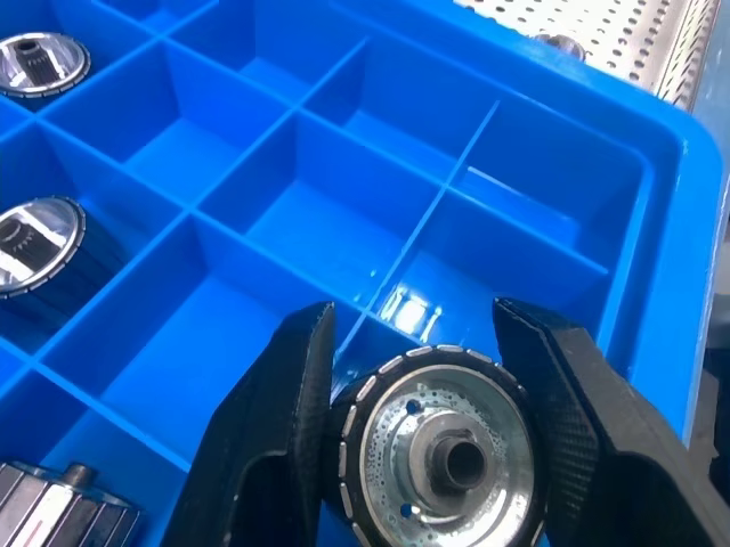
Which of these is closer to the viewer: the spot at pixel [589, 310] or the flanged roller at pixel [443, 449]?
flanged roller at pixel [443, 449]
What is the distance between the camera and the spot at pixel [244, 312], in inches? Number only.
5.6
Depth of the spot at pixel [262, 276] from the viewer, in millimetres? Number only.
131
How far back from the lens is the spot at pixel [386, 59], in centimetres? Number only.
17.2
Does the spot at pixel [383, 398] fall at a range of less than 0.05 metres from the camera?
no
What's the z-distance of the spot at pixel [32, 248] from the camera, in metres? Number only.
0.123
